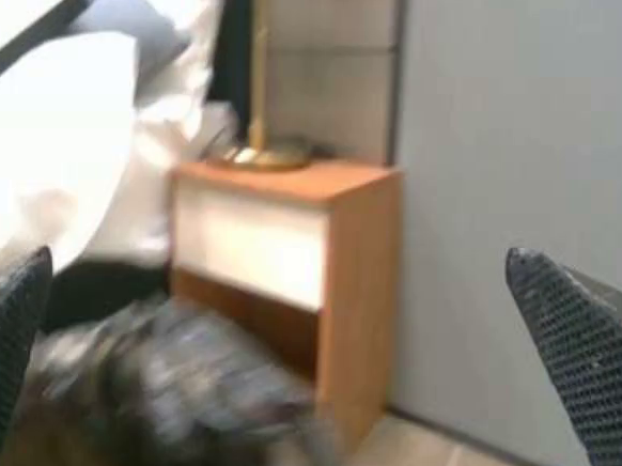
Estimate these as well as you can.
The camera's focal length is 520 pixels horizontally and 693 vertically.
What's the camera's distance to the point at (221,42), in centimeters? That's 125.8 centimeters.
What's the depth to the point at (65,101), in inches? About 31.4 inches.
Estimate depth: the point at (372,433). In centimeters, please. 121.0 centimeters.
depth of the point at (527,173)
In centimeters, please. 102.8 centimeters from the camera.
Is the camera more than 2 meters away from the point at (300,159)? No.
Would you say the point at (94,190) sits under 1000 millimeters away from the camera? Yes.
